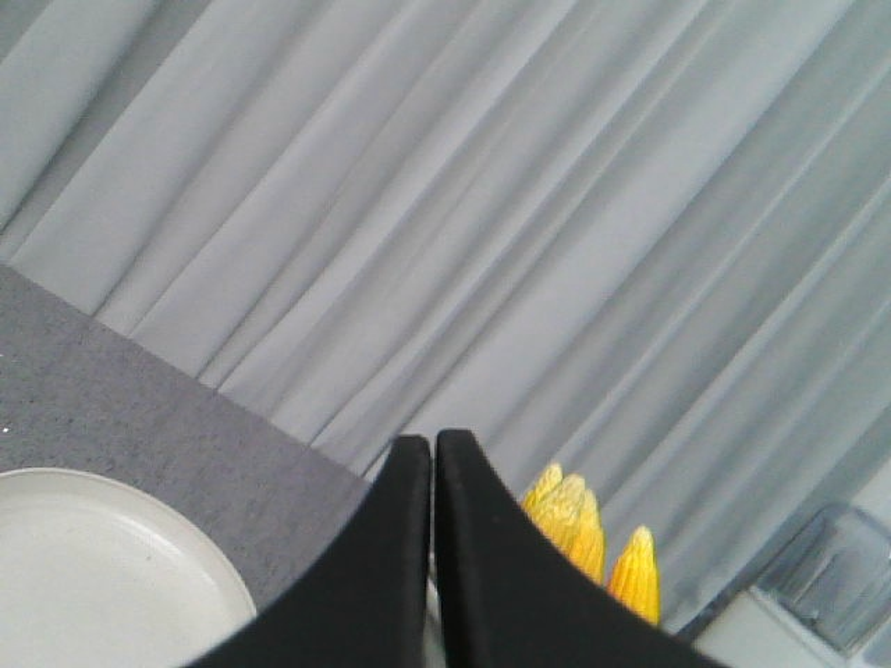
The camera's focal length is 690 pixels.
Shift needed to aim at the white plate @ (113, 581), excluding any forward motion? Answer in cm.
Answer: 19.3 centimeters to the left; 24.9 centimeters down
How far into the scene is the white plate @ (113, 581), counting from the camera? Answer in cm.
Answer: 43.6 centimeters
